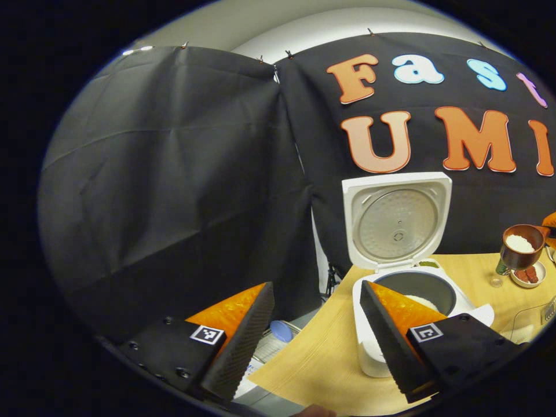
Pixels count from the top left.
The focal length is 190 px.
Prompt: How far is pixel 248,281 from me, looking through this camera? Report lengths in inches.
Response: 29.3 inches.

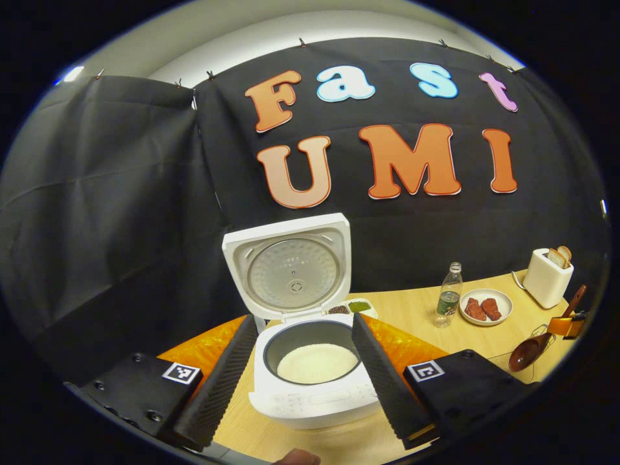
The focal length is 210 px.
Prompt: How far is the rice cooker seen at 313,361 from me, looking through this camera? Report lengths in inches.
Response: 15.5 inches.

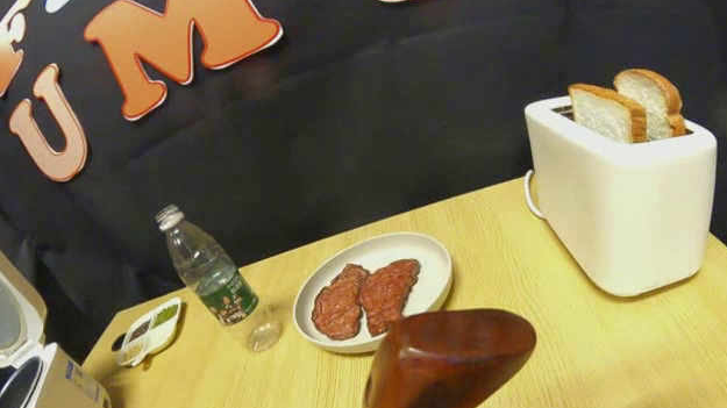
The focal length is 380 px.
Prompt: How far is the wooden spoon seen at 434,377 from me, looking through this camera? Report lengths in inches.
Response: 2.5 inches.

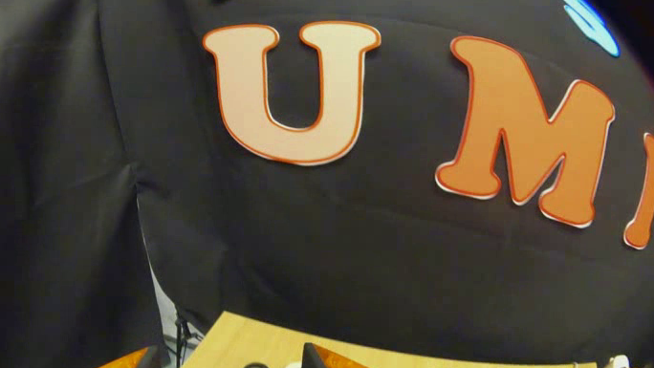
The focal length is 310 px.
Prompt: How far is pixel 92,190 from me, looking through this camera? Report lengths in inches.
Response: 23.2 inches.

